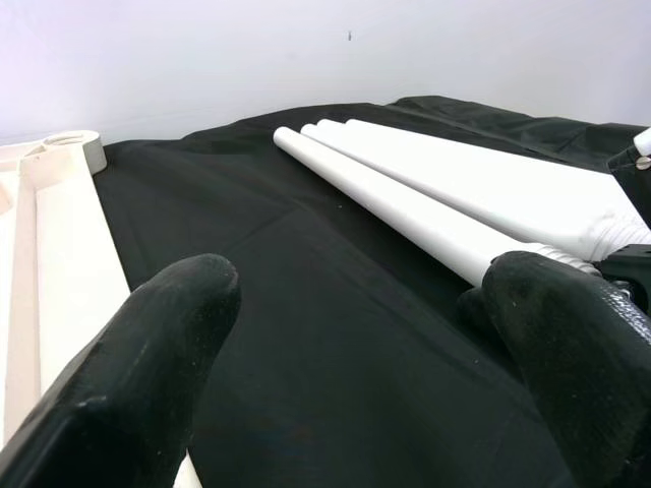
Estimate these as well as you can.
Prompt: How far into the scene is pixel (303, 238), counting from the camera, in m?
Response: 0.317 m, roughly.

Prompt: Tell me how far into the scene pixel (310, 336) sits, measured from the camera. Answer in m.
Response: 0.227 m or so.

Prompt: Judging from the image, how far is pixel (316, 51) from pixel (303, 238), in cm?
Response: roughly 42.4 cm

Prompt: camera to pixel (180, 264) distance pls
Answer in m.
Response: About 0.086 m.

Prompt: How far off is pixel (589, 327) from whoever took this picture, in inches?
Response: 2.6 in, roughly.

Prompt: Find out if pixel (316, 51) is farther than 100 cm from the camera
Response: No

